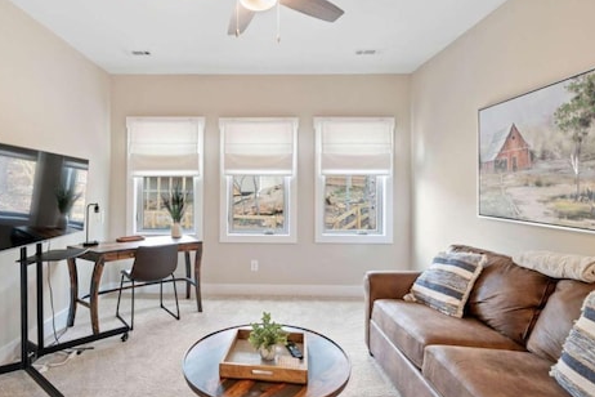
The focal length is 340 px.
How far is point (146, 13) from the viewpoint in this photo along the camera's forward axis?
2547 millimetres

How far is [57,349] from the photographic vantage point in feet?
7.73

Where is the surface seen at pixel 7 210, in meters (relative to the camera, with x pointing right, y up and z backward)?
(-1.72, -0.07, -1.86)

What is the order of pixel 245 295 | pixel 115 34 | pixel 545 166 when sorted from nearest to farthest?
pixel 545 166, pixel 115 34, pixel 245 295

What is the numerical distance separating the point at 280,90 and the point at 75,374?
3364 millimetres

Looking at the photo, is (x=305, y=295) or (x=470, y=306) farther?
(x=305, y=295)

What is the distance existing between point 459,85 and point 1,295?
13.5 ft

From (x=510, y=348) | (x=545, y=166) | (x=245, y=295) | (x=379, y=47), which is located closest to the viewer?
(x=510, y=348)

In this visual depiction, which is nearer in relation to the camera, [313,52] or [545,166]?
[545,166]

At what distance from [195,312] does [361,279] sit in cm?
197

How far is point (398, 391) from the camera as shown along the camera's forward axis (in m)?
2.28

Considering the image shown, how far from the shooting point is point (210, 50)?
3319 mm

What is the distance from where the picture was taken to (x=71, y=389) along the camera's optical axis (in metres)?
2.12

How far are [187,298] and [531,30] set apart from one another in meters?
3.90

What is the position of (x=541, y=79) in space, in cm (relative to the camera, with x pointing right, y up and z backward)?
(155, 78, -238)

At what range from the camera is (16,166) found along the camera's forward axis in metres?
1.89

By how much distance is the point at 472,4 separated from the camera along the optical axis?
265cm

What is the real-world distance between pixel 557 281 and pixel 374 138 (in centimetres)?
246

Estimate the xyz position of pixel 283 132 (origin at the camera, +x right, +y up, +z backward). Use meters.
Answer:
(-0.18, 0.80, -4.08)

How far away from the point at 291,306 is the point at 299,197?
1229mm

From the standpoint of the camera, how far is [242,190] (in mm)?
4195

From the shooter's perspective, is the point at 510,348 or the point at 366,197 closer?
the point at 510,348

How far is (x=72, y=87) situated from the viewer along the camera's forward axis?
3.12m
